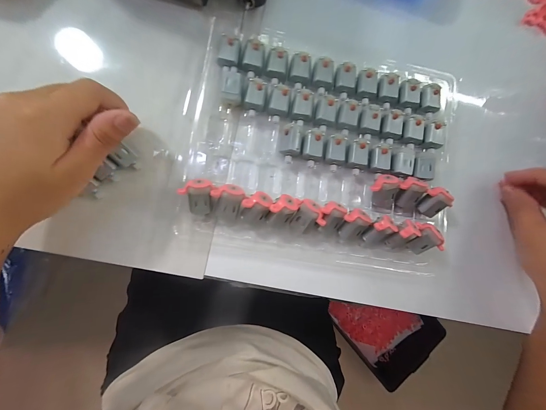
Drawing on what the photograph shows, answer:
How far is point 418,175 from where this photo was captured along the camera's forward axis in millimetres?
224

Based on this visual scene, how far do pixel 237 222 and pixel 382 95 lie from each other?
0.18 metres

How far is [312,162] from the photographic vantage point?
0.711ft

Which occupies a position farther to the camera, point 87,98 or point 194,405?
point 194,405

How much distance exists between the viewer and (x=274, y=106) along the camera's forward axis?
0.21 metres

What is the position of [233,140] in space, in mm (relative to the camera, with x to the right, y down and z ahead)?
(-37, -61, 220)

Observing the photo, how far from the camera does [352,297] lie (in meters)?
0.23

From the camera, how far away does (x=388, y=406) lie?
856 mm

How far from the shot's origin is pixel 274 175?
221mm

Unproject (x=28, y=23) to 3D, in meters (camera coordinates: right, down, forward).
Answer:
(-0.217, -0.161, 0.207)

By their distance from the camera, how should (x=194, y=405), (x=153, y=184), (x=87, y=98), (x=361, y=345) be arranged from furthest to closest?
(x=361, y=345)
(x=194, y=405)
(x=153, y=184)
(x=87, y=98)

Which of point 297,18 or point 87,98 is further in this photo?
point 297,18

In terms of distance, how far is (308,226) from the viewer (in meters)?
0.20

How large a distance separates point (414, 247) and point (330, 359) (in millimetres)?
328

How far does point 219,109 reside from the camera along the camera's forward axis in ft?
0.71

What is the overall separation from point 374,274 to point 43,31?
37.6cm

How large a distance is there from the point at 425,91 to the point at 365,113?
6.9 centimetres

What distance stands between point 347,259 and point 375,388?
3.221ft

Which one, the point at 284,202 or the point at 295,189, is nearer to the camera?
the point at 284,202

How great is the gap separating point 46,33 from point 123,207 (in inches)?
6.64

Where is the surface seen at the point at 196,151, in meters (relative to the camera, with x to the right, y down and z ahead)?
(-0.070, -0.049, 0.214)

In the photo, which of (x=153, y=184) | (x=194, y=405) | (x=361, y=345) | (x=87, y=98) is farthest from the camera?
(x=361, y=345)

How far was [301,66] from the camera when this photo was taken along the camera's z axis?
21.6 centimetres
